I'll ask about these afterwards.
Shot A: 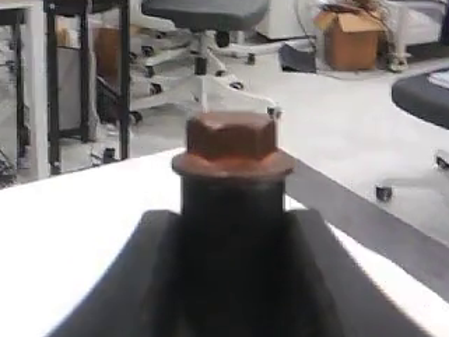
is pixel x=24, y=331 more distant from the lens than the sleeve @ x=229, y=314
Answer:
Yes
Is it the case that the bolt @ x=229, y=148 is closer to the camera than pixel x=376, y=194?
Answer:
Yes
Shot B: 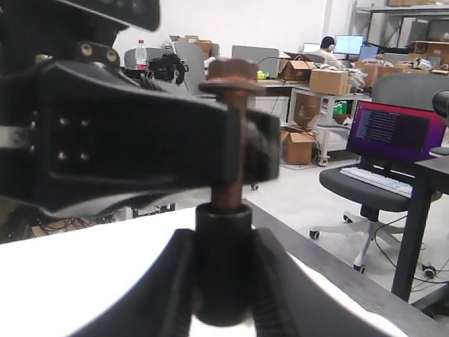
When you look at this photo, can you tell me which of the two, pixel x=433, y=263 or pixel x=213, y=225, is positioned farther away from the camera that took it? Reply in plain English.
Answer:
Between pixel x=433, y=263 and pixel x=213, y=225, the one lying at greater depth is pixel x=433, y=263.
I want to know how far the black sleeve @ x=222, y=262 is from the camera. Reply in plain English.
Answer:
The black sleeve @ x=222, y=262 is at a depth of 0.11m.
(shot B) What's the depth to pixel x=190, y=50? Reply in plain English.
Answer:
From the look of it, pixel x=190, y=50 is 2.71m from the camera.
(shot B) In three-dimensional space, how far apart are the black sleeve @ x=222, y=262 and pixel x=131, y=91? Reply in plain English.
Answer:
Between the black sleeve @ x=222, y=262 and pixel x=131, y=91, the distance is 0.06m.
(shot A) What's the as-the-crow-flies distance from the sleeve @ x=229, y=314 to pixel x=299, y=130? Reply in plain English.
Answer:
The direct distance between the sleeve @ x=229, y=314 and pixel x=299, y=130 works out to 2.72m.
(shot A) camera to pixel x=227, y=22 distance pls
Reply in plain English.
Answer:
From the lens, pixel x=227, y=22 is about 2.59m away.
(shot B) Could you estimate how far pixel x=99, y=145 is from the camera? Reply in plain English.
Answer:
In camera coordinates, pixel x=99, y=145 has a depth of 0.12m.
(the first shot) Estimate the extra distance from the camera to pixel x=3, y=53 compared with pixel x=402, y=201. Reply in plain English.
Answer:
Pixel x=3, y=53 sits deeper in the scene than pixel x=402, y=201, by 1.15m.
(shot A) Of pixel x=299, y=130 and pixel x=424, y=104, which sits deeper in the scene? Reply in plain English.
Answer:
Between pixel x=299, y=130 and pixel x=424, y=104, the one lying at greater depth is pixel x=299, y=130.
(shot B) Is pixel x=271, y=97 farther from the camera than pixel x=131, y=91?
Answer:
Yes
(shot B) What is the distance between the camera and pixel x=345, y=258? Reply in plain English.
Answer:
Measured from the camera, pixel x=345, y=258 is 2.08m away.
